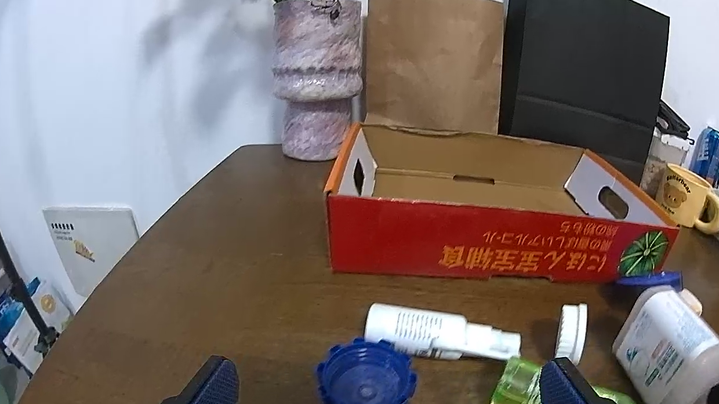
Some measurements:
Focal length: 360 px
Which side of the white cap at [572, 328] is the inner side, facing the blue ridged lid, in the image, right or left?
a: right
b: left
b: left
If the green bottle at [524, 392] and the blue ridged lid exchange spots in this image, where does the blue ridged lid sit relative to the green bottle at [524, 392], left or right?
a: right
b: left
a: right
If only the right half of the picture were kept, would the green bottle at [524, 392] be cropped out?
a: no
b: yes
a: no
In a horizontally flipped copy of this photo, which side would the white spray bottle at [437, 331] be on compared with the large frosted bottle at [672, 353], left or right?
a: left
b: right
b: right
